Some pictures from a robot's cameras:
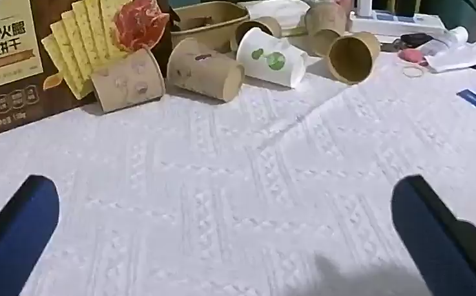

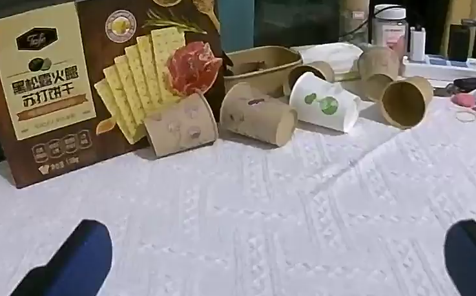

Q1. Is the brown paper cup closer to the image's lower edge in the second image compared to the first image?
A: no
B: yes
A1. B

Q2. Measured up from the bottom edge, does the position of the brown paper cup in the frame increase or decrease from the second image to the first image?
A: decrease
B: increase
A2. B

